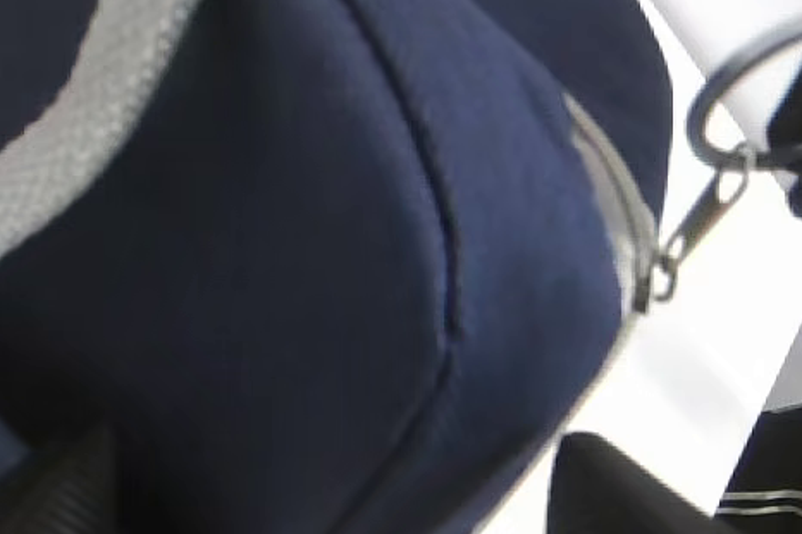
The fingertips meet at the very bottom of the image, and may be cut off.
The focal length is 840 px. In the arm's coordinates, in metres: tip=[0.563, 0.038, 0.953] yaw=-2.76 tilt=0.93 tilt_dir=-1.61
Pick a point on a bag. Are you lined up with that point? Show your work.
Bag: at (272, 193)
Going straight down, the gripper lands at: (339, 508)
Error right in the picture: about -0.025 m
Error up in the picture: about 0.028 m
Picture right, in the arm's axes = (cos(yaw), sin(yaw)) = (cos(-2.76), sin(-2.76)) = (-0.928, -0.372)
Picture up, in the arm's axes = (-sin(yaw), cos(yaw)) = (0.372, -0.928)
Move = error right * picture right + error up * picture up = -0.025 * (-0.928, -0.372) + 0.028 * (0.372, -0.928) = (0.034, -0.017) m
New position = tip + move = (0.563, 0.038) + (0.034, -0.017) = (0.597, 0.021) m
Length of the move = sqrt(0.034^2 + (-0.017)^2) = 0.038 m
Lined up (within 0.02 m)? 0.038 >= 0.02, so no
